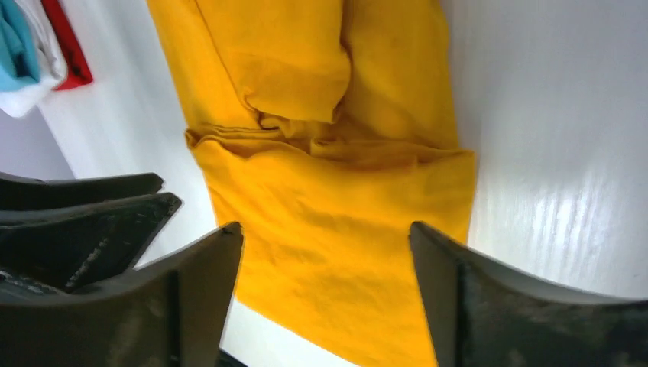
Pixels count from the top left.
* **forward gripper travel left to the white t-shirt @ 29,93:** 22 cm
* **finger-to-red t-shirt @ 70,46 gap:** 38 cm
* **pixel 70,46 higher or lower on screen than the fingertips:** Higher
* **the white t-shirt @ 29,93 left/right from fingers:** Left: 32 cm
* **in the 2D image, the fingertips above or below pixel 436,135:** Below
